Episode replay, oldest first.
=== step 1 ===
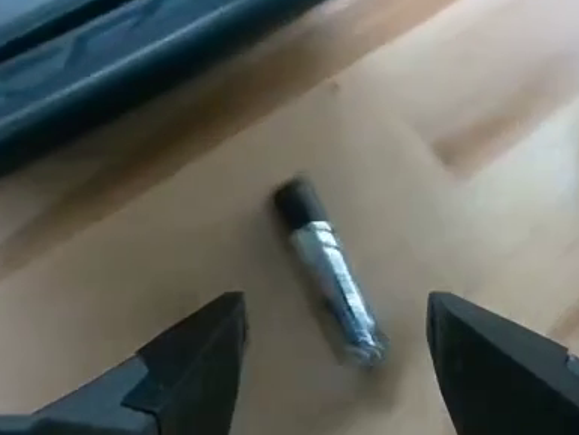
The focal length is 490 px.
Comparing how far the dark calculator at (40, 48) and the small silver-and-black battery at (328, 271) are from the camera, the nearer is the dark calculator.
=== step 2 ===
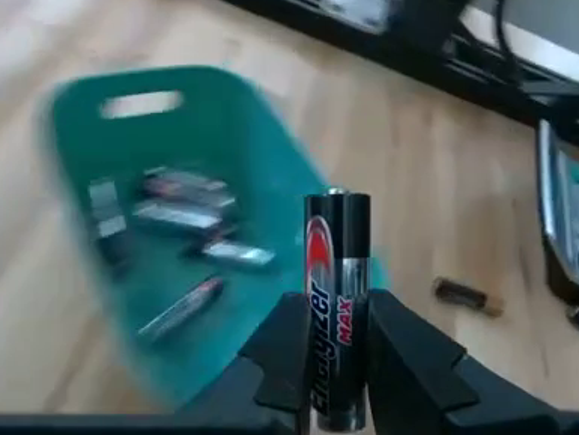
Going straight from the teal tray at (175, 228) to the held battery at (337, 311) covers 17 centimetres.
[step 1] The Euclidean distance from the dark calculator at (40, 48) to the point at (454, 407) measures 10 centimetres.
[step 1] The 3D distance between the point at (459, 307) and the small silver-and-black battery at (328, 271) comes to 3 centimetres.
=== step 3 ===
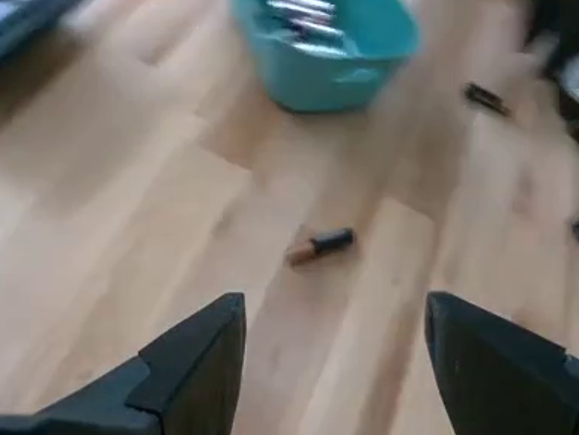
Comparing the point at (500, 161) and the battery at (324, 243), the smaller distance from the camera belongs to the battery at (324, 243).
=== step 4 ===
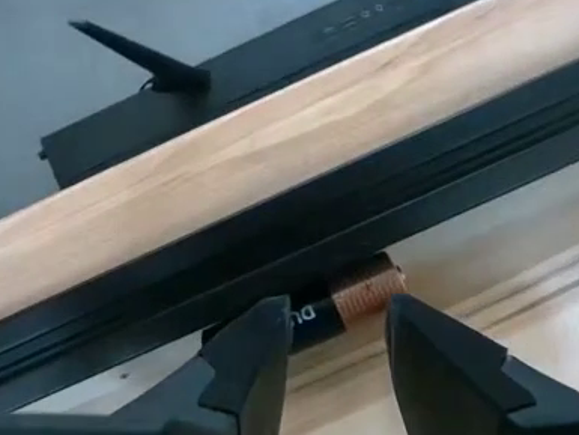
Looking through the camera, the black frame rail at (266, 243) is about 10 centimetres away.
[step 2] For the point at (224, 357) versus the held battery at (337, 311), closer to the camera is the held battery at (337, 311).
